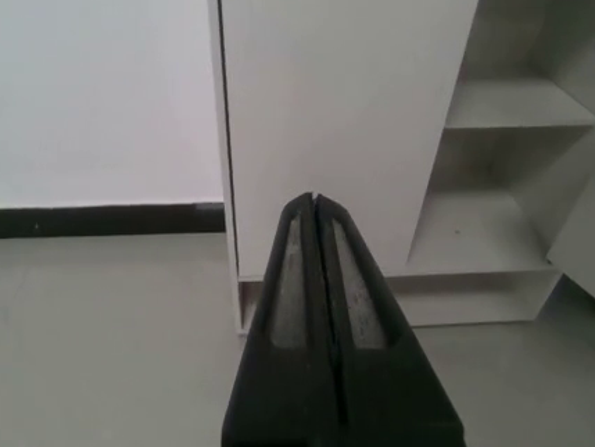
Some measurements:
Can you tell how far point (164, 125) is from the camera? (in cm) 66.8
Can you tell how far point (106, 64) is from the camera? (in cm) 60.6
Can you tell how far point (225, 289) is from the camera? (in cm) 71.2
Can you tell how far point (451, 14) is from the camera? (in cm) 39.4
